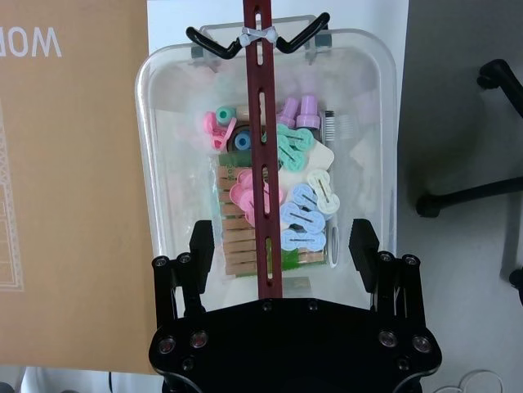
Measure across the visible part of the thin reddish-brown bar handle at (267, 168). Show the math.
Physical span ≈ 1.7 cm
Edges: (253, 169), (277, 168)
Apparent span = √((277 - 253)² + (169 - 168)²) = 24 px
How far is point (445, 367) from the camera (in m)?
1.037
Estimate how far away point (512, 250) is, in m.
0.946
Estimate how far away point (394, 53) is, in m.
0.361
